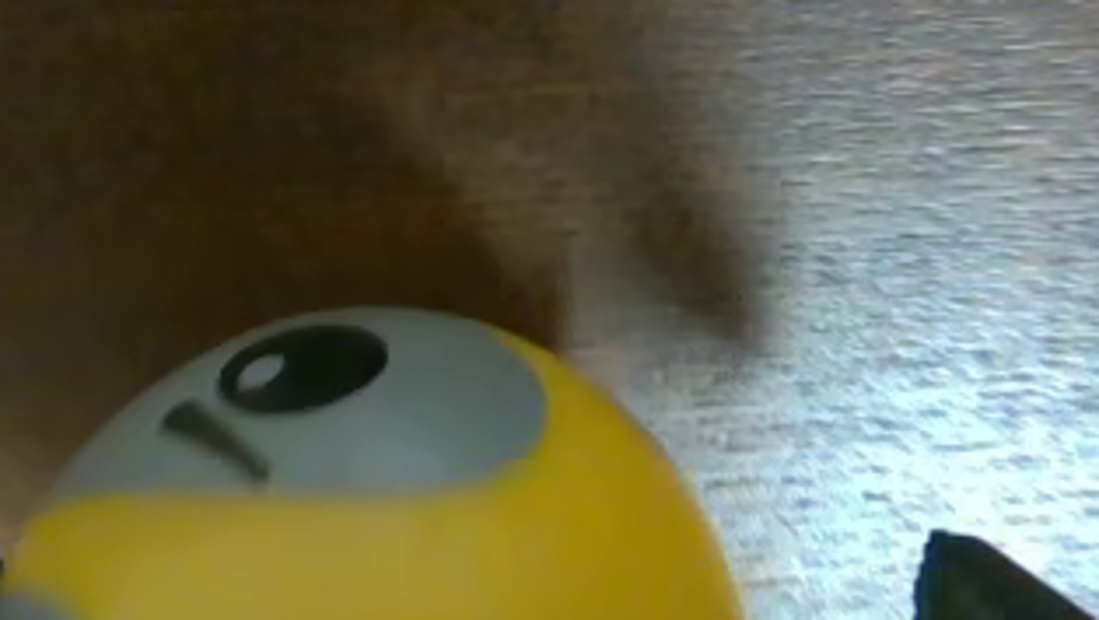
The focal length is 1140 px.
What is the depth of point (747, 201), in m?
0.107
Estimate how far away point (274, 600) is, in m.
0.068
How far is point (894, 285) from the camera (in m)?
0.110
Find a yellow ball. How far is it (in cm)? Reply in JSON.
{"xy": [369, 611], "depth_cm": 6.7}
